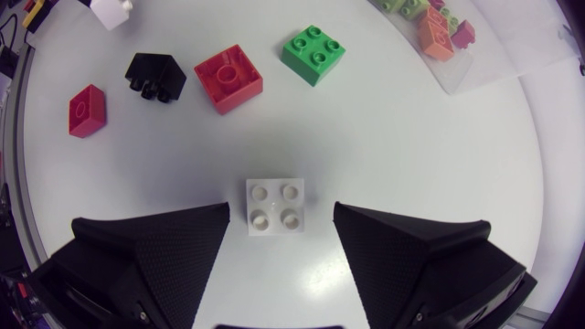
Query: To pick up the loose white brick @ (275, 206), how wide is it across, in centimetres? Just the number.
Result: 3.1
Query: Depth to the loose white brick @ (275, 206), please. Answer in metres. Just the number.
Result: 0.109
